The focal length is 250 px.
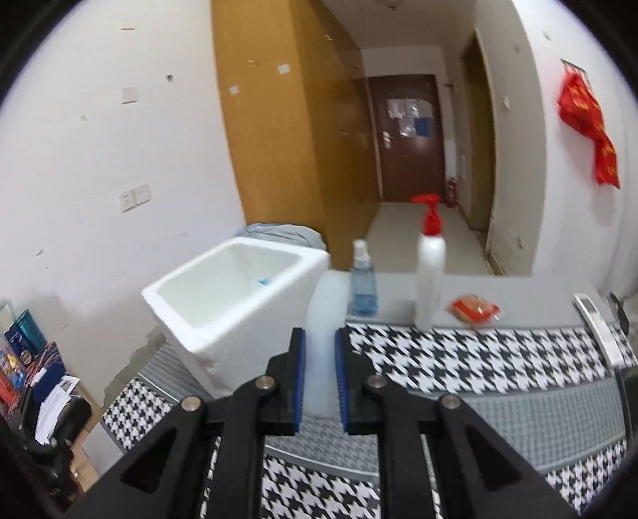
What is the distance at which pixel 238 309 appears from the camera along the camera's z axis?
19.4 centimetres

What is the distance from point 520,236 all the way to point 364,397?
1685 millimetres

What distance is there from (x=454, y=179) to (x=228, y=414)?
386.7 centimetres

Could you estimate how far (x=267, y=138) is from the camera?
128.3 cm

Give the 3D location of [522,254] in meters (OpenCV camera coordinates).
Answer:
(1.260, -0.109, 1.120)

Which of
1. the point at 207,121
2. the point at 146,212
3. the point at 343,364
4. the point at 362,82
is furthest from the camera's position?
the point at 362,82

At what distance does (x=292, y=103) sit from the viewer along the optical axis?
1.13 metres

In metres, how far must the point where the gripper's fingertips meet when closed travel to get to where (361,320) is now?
0.28

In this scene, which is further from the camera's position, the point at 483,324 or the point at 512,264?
the point at 512,264

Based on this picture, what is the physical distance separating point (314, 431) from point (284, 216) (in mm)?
1416

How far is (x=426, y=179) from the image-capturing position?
328.1cm

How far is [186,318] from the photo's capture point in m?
0.28

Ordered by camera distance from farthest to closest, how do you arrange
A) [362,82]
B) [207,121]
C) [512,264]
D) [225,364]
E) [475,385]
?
1. [362,82]
2. [512,264]
3. [207,121]
4. [475,385]
5. [225,364]

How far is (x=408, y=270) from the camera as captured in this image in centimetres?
191.3

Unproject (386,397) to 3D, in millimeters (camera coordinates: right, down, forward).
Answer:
(22, 40, 69)

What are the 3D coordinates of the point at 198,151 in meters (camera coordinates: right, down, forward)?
(-0.697, -0.695, 1.161)

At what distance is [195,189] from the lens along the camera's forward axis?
119.4 cm

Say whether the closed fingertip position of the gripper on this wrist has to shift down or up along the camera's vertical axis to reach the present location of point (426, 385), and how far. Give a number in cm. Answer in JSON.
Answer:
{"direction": "down", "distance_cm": 10.8}

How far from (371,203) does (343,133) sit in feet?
4.01

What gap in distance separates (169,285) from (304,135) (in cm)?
122.5

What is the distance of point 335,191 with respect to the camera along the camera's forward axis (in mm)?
1621

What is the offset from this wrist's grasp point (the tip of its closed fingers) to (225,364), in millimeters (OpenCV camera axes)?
(-76, 38, 47)

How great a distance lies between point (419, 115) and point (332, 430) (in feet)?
12.62

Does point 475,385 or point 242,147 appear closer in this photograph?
point 475,385

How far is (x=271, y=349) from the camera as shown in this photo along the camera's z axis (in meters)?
0.22

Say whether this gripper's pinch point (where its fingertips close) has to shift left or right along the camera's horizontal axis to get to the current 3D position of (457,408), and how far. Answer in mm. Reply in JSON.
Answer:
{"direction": "right", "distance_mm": 42}
